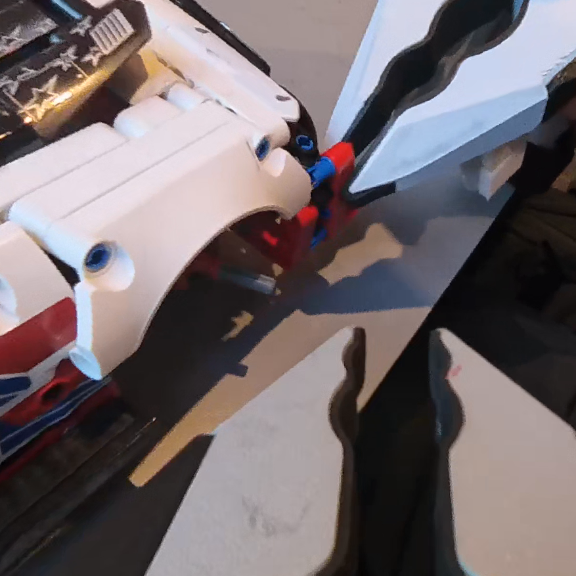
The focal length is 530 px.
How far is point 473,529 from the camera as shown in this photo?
0.07 m

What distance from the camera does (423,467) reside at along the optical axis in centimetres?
20.0

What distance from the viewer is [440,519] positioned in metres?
0.07

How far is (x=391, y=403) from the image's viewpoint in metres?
0.20

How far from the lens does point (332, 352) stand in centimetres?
11.9

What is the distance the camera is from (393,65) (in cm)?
16.9

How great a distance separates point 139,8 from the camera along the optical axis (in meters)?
0.14

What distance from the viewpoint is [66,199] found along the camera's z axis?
0.360 ft

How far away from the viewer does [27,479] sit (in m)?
0.12
